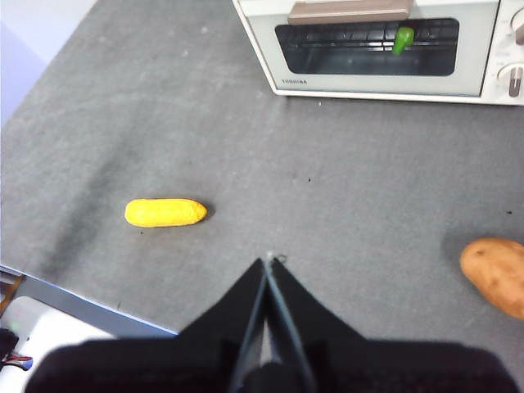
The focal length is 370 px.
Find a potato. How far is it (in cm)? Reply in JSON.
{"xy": [492, 261], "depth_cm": 36.1}
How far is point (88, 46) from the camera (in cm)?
90.3
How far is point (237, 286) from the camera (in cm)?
10.5
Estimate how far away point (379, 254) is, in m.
0.452
